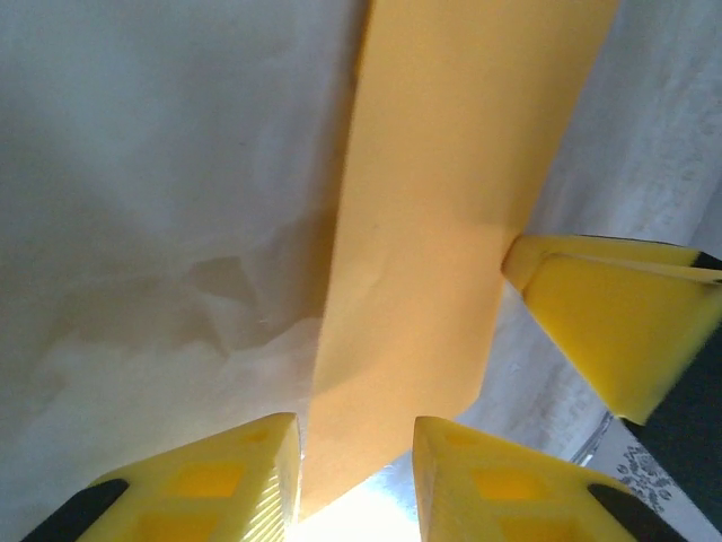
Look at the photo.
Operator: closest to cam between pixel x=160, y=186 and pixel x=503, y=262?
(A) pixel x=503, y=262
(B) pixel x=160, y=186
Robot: B
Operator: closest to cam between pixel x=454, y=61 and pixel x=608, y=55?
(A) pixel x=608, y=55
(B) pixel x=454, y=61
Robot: B
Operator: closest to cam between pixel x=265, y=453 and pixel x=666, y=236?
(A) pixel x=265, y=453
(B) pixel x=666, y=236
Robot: A
